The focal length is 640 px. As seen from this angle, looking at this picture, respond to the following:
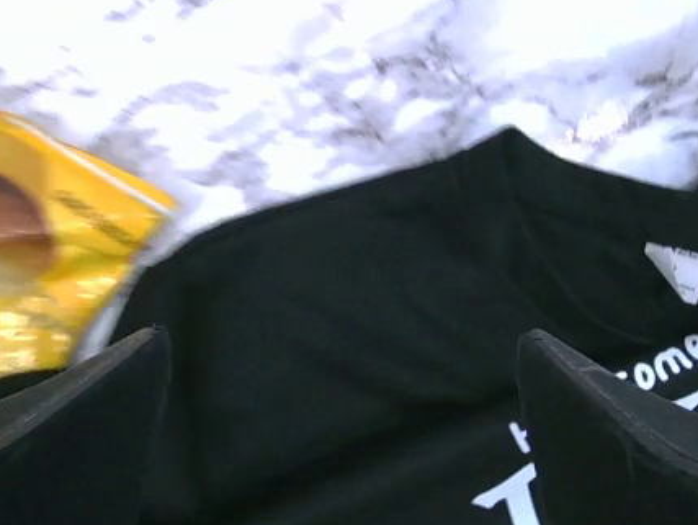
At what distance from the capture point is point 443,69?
26.5 centimetres

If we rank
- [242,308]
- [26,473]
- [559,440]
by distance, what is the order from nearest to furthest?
[26,473]
[559,440]
[242,308]

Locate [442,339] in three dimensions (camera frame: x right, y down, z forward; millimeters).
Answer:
(39, 32, 263)

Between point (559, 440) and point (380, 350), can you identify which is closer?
point (559, 440)

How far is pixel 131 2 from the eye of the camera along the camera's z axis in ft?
0.86

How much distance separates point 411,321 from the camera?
0.861 ft

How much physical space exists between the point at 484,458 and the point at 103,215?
17.8 centimetres

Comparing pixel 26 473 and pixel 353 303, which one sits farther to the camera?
pixel 353 303

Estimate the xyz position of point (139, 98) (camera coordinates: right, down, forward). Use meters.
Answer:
(-0.085, -0.066, 0.262)

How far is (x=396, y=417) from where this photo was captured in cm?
26.3

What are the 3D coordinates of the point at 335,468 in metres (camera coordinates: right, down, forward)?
(-0.005, 0.084, 0.261)

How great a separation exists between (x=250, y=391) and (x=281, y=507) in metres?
0.05

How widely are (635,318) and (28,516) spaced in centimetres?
22.9

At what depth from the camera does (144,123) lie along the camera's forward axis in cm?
26.2

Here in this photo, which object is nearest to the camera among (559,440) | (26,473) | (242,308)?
(26,473)

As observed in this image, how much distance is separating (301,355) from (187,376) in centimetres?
4.6

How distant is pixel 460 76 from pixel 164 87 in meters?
0.12

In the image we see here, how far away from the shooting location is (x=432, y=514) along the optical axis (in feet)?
0.87

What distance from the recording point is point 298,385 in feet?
0.85

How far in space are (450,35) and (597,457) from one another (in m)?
0.21

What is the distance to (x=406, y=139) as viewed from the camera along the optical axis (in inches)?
10.43

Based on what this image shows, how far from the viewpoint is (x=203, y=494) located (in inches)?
10.09
